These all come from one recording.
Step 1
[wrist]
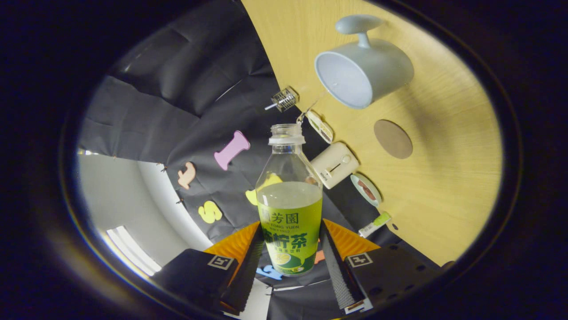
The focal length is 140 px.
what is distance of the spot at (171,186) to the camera 1082 mm
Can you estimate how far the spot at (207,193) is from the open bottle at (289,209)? 1089 mm
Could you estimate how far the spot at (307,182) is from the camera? 114 mm
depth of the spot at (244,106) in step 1 841 mm
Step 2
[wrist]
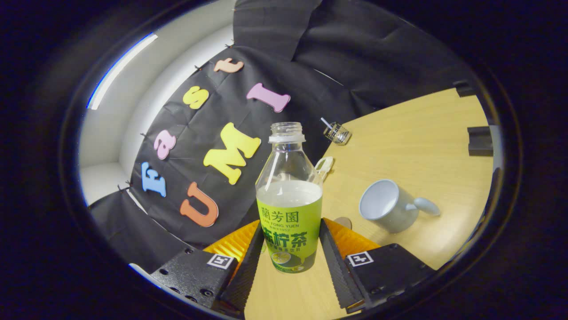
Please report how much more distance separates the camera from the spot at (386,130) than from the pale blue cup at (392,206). 241 mm
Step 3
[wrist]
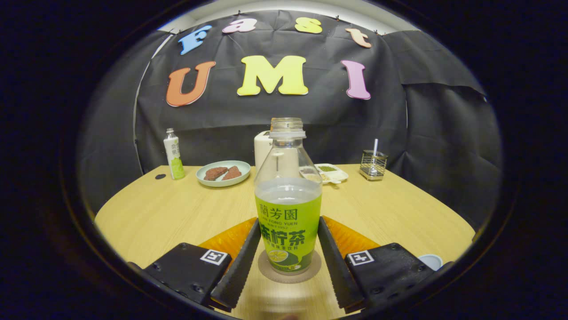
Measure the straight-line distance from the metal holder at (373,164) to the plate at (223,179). 512 mm
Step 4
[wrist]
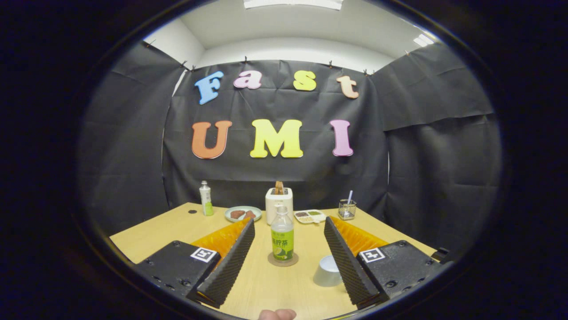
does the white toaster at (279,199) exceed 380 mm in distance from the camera yes
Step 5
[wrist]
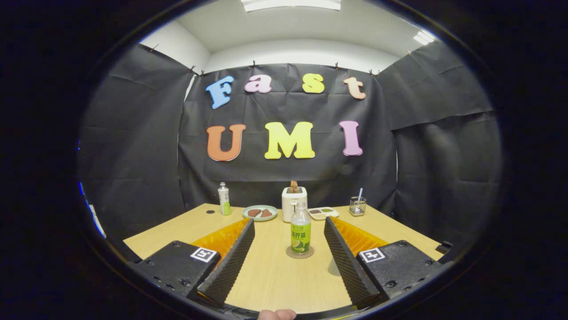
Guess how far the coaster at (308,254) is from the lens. 373 mm
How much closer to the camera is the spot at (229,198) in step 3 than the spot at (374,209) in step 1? 391 mm
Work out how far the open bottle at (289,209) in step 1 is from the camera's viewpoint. 104 mm
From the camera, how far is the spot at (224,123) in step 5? 974 mm
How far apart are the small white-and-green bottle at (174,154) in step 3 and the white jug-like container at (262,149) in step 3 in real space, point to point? 341 mm
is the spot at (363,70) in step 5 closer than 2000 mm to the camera yes
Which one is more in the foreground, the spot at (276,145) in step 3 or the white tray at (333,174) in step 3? the spot at (276,145) in step 3
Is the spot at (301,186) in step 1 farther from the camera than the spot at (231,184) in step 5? no
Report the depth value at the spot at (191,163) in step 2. 814 mm
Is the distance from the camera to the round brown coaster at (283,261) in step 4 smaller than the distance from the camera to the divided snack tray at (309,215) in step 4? yes
